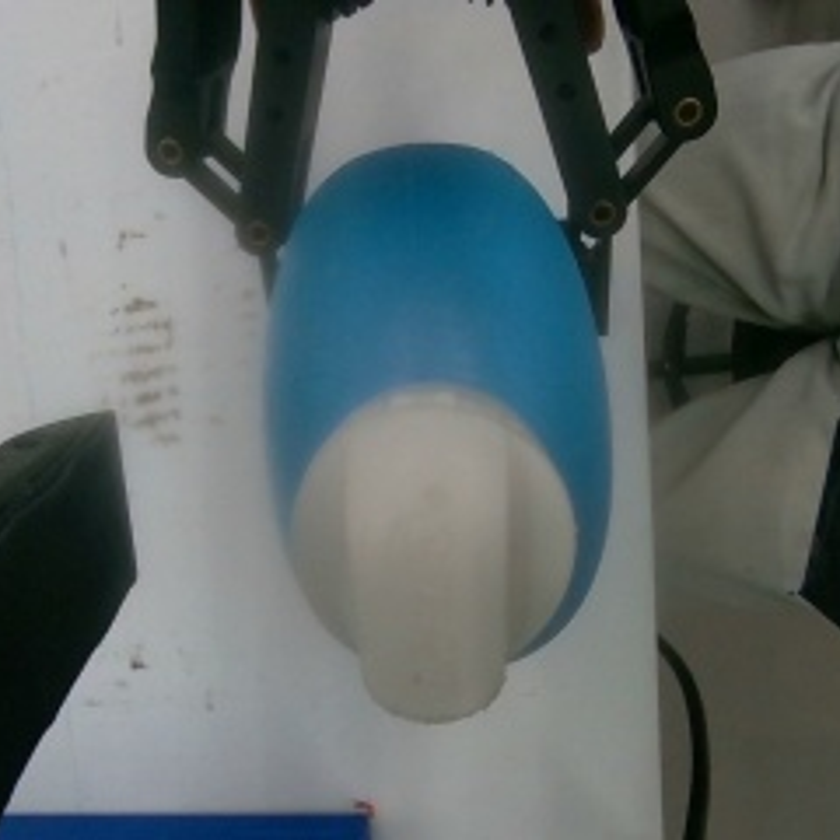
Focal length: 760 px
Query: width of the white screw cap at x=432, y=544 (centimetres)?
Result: 3.3 cm
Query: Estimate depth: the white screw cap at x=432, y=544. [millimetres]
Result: 83 mm
